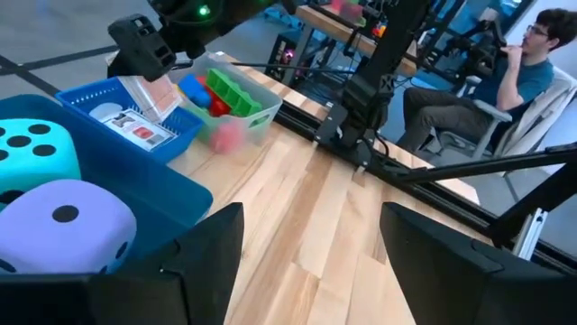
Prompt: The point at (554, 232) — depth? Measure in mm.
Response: 2464 millimetres

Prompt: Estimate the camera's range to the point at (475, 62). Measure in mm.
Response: 1514 millimetres

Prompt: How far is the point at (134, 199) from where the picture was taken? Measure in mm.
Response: 361 millimetres

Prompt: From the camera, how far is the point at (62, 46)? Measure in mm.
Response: 2037 millimetres

